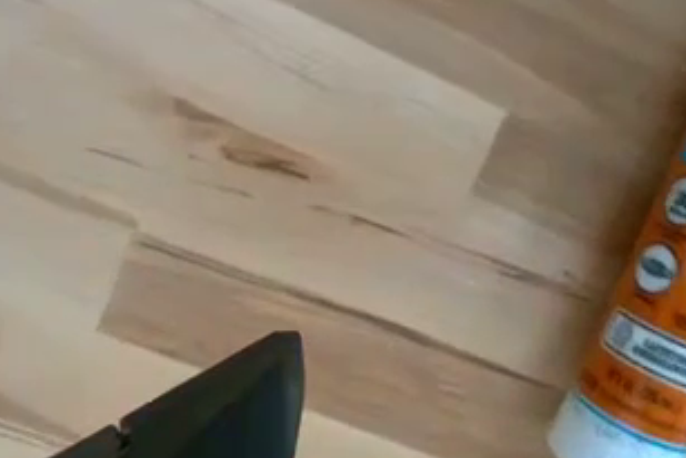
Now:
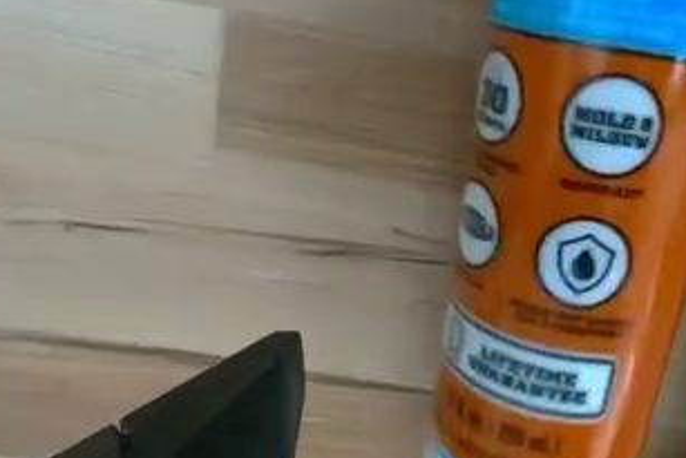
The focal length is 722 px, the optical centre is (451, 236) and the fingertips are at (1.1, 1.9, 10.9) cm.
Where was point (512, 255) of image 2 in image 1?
[682, 288]
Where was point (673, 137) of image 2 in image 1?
out of view
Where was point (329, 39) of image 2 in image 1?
[563, 146]
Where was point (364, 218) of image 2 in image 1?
[548, 260]
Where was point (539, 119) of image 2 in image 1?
out of view
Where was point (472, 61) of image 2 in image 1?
[639, 181]
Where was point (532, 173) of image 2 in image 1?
out of view
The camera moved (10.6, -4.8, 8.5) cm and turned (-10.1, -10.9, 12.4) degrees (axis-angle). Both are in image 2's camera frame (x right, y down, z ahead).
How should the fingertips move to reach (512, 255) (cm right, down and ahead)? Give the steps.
Same point in image 1: (682, 288)
Lens distortion: small
Without the rotation = (682, 288) rotated by (10.1, 10.9, -12.4) degrees = (840, 88)
Disparity in x = 840 - 512 = 328 px
Pixels from centre = 840 - 451 = 389 px
Depth = (focal length * move right - pixels from centre * move ahead) / disparity = (722 * 10.6 - 389 * 8.5) / 328 = (7653.2 - 3306.5) / 328 = 4346.7 / 328 = 13.3 cm
Right of the camera = (x - centre x) * depth / focal length = (512 - 451) * 13.3 / 722 = 1.1 cm
Down from the camera = (y - centre y) * depth / focal length = (255 - 236) * 13.3 / 722 = 0.4 cm
From the fingertips = (right, down, depth) - fingertips = (1.1, 0.4, 13.3) - (1.1, 1.9, 10.9) = (0.0, -1.5, 2.4) cm
Between the fingers? no
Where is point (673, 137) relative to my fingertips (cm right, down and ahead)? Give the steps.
Same point in image 1: out of view, so can't triangulate
Depth ~ 12.2 cm
Right of the camera = (x - centre x) * depth / focal length = (673 - 451) * 12.2 / 722 = 3.8 cm
Down from the camera = (y - centre y) * depth / focal length = (137 - 236) * 12.2 / 722 = -1.7 cm
From the fingertips = (right, down, depth) - fingertips = (3.8, -1.7, 12.2) - (1.1, 1.9, 10.9) = (2.7, -3.6, 1.3) cm
Between the fingers? no
